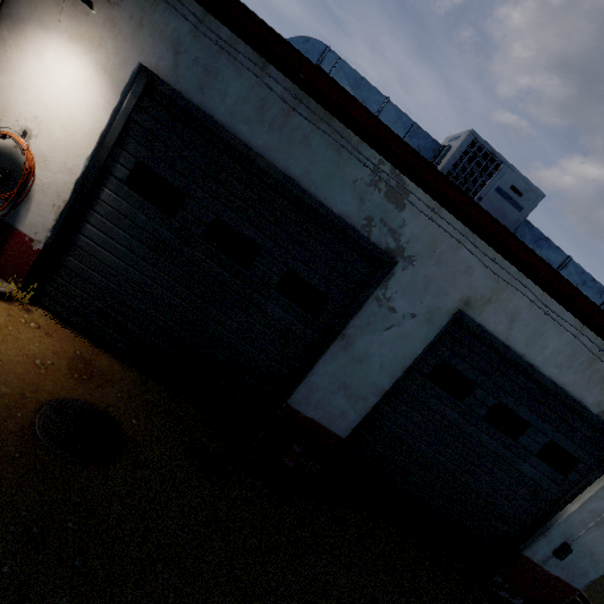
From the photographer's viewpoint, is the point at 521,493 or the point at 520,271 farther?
the point at 521,493

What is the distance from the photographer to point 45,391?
4377mm

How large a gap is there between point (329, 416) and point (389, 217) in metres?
2.76

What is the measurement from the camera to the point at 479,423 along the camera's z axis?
6.04 meters

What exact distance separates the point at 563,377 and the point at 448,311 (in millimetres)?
1910

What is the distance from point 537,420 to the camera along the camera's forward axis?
603 centimetres

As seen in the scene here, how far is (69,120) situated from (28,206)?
111 cm

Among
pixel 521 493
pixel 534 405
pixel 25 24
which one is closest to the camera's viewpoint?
pixel 25 24

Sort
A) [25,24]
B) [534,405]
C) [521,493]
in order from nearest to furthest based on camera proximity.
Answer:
[25,24]
[534,405]
[521,493]

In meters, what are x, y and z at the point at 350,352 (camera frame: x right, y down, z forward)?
(0.66, 0.69, 5.55)

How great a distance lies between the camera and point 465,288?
536 centimetres

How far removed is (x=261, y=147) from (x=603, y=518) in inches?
289

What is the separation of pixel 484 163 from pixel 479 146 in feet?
0.77

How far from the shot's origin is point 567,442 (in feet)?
20.1

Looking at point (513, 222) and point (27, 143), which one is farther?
point (513, 222)

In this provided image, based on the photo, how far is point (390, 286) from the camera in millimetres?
5335

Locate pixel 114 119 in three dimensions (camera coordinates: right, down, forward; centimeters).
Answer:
(-209, -201, 491)

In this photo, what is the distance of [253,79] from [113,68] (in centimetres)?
149

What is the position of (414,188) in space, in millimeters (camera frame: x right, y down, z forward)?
(1311, -1290, 5050)

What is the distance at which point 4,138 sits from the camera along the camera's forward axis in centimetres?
479

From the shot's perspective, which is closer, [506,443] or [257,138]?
[257,138]

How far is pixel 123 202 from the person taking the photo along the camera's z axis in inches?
205

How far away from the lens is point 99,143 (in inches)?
194
